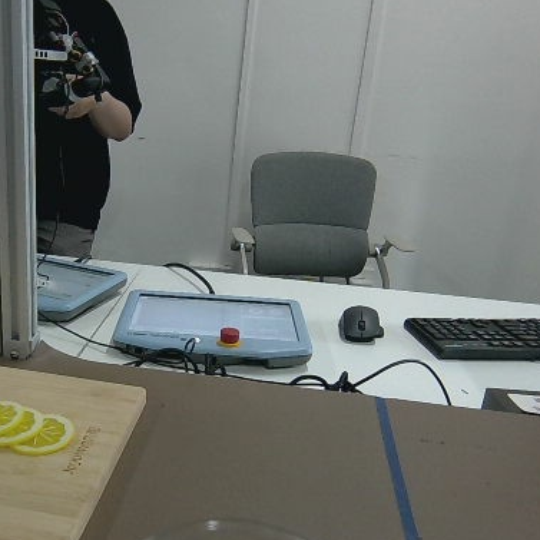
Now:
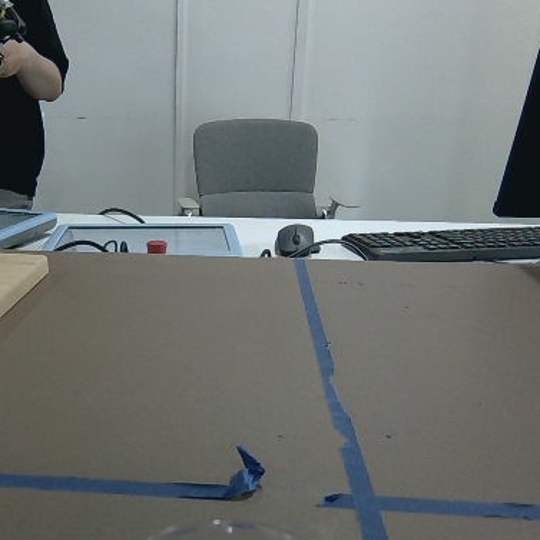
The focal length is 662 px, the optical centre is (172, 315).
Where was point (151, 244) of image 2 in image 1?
[224, 332]
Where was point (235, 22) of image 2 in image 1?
[302, 53]
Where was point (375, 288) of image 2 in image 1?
[456, 451]
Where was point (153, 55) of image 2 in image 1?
[218, 81]
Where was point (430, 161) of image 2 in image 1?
[488, 203]
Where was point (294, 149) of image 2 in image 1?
[351, 186]
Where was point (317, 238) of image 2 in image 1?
[381, 322]
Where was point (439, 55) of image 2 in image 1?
[506, 99]
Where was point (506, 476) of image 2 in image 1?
out of view
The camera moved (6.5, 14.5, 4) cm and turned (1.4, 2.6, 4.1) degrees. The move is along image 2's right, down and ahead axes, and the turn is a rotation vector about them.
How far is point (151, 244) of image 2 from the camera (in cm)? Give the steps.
In image 1: (224, 332)
Lens distortion: small
Without the rotation = (224, 332) rotated by (-1.4, -2.6, -4.1) degrees = (196, 345)
Shift in y = 345 - 244 = 101 px
Pixels from centre = 345 - 315 = 30 px
Depth = (focal length * move down - pixels from centre * move ahead) / shift = (662 * 14.5 - 30 * 4) / 101 = (9599 - 120) / 101 = 9479 / 101 = 93.9 cm
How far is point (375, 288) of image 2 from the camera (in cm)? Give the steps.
In image 1: (456, 451)
Lens distortion: small
Without the rotation = (456, 451) rotated by (-1.4, -2.6, -4.1) degrees = (432, 446)
Shift in y = 446 - 288 = 158 px
Pixels from centre = 446 - 315 = 131 px
Depth = (focal length * move down - pixels from centre * move ahead) / shift = (662 * 14.5 - 131 * 4) / 158 = (9599 - 524) / 158 = 9075 / 158 = 57.4 cm
